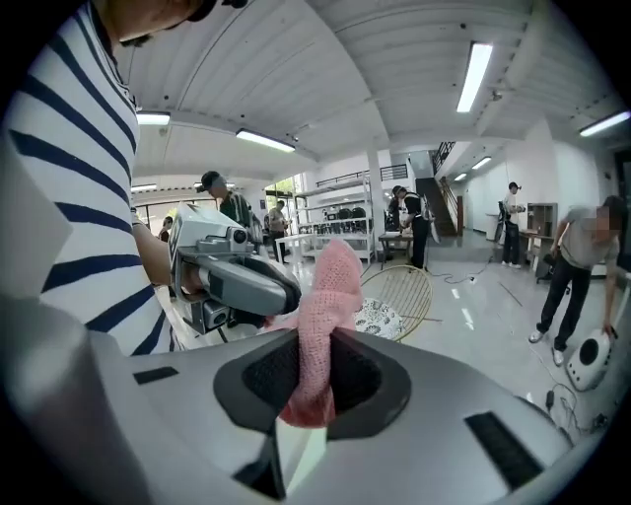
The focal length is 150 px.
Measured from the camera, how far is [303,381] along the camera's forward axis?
0.087 meters

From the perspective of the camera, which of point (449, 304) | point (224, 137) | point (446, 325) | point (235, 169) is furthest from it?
point (235, 169)

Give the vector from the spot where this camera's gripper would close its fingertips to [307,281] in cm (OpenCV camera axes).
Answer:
(-15.0, 47.6, 260.8)

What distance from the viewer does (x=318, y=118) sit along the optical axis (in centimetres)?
201.6

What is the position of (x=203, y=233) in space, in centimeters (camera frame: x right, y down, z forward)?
(-12.5, -2.2, 14.3)

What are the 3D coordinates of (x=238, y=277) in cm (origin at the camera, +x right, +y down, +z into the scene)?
(-6.3, 2.0, 11.3)

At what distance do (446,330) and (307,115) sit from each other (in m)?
3.376

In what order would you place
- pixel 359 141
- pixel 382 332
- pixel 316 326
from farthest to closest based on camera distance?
pixel 359 141
pixel 382 332
pixel 316 326

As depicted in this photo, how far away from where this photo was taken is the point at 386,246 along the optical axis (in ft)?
9.176

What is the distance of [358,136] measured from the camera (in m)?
2.587

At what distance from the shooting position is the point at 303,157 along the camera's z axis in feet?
10.898

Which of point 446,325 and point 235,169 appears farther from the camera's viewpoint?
point 235,169

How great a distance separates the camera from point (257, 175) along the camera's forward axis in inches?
160.55

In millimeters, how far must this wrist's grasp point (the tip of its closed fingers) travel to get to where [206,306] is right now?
113

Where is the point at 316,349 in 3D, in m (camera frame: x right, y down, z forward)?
(0.001, 0.061, 0.084)

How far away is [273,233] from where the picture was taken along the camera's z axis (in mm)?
3524

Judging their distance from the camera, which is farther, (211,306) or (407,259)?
(407,259)

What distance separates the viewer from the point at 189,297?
0.416ft

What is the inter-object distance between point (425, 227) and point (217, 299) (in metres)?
2.742

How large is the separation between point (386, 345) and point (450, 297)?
225.9cm

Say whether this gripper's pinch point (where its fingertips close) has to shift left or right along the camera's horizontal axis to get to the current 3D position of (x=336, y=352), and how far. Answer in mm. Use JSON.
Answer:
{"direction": "right", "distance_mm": 20}

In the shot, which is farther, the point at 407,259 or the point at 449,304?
the point at 407,259

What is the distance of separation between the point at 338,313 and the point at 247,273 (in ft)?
0.263

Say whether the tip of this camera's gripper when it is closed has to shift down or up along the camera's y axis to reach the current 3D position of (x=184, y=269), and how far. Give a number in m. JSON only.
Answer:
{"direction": "up", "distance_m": 0.035}

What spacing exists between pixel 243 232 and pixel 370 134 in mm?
3532

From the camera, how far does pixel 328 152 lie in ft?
10.968

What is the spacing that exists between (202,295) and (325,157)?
4.200m
